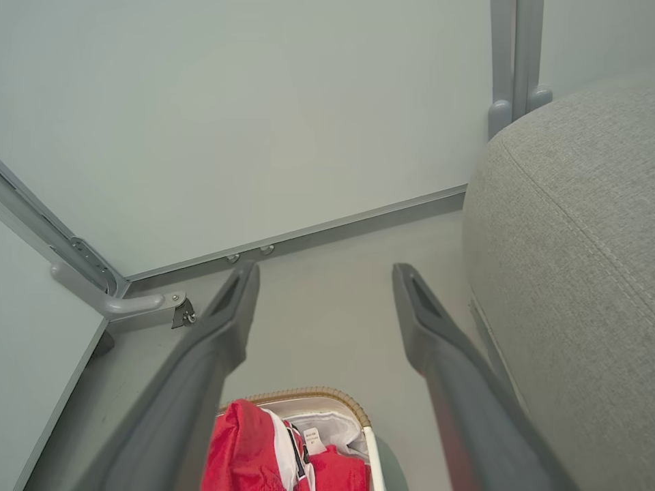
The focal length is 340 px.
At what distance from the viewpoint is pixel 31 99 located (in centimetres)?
56.6

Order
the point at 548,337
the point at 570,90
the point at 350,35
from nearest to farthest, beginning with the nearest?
the point at 548,337
the point at 350,35
the point at 570,90

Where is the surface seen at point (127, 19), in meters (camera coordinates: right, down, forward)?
(-0.312, -0.354, 0.495)

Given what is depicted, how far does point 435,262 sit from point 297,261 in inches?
12.68

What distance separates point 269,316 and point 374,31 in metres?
0.570

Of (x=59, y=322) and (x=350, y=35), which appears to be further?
(x=59, y=322)

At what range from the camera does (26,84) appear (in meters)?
0.546

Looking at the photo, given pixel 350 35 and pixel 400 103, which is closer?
pixel 350 35

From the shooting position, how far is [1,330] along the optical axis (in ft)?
1.824

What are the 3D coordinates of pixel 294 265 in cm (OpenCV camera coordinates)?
(-8.2, 5.0, 82.4)

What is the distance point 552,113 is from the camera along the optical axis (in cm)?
33.9

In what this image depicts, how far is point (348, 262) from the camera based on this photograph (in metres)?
0.768

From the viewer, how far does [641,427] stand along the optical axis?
188mm

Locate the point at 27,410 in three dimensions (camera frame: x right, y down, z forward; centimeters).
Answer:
(-54.4, 30.2, 56.5)

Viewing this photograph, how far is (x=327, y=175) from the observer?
0.695 meters

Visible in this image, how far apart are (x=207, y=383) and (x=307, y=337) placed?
1.988 feet

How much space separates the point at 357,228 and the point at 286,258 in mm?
197

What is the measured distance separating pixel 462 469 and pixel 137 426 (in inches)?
2.36

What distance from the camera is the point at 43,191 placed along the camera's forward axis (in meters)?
0.694

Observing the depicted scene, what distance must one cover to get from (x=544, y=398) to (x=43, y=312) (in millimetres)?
828

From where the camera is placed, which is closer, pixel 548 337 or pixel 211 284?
pixel 548 337

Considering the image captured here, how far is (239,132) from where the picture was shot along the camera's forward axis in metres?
0.628

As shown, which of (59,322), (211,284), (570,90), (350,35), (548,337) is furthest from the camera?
(211,284)
